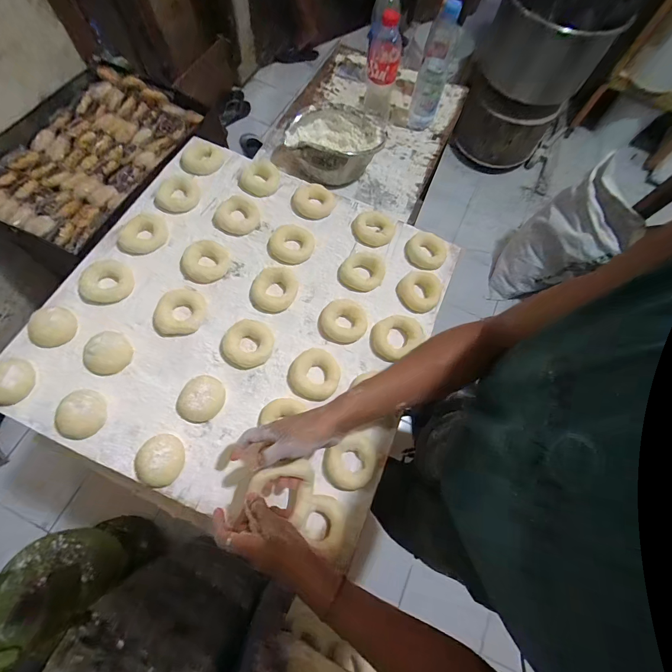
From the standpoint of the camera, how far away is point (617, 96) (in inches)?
69.33

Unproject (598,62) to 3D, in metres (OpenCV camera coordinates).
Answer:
(1.218, -1.267, 1.531)

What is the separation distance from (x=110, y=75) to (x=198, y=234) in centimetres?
103.3

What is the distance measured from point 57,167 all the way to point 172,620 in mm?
1270

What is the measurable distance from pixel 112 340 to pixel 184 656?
23.96 inches

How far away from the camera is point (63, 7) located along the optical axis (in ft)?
5.299

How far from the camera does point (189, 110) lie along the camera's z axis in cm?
110.5

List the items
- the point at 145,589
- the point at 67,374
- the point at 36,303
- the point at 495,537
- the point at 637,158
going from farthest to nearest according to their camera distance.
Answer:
1. the point at 637,158
2. the point at 36,303
3. the point at 145,589
4. the point at 67,374
5. the point at 495,537

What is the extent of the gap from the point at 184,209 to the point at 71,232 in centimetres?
57.3

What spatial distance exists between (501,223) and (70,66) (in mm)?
1889

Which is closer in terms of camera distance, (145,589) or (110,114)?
(145,589)

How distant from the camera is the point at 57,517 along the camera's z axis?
1.171 metres

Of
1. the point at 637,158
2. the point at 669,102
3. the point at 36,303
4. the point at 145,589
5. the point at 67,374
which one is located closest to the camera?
the point at 67,374

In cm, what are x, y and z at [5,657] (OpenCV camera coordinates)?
(-63.0, 61.3, 63.1)

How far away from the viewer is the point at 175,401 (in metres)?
0.480

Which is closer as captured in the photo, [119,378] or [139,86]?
[119,378]

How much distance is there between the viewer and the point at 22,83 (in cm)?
99.1

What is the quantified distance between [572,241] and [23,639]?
1848 millimetres

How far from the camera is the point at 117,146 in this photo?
1058 millimetres

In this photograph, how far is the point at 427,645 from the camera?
32.0cm

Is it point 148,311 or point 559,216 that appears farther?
point 559,216

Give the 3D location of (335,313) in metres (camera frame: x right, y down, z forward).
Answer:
(0.000, -0.037, 0.542)

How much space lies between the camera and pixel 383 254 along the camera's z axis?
59.5 centimetres
